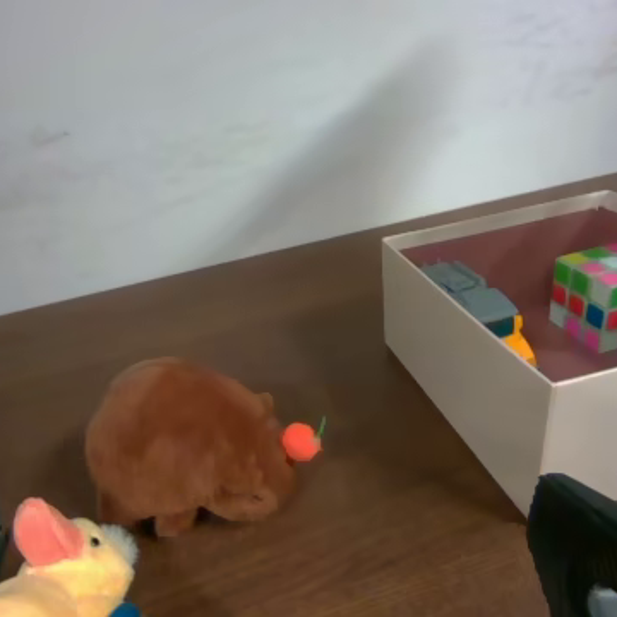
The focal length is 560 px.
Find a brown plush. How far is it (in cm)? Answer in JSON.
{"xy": [187, 441], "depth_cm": 28.3}
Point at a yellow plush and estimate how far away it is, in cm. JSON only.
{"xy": [64, 557], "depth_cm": 24.7}
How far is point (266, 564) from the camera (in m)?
0.287
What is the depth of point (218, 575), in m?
0.286
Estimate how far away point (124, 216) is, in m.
0.583
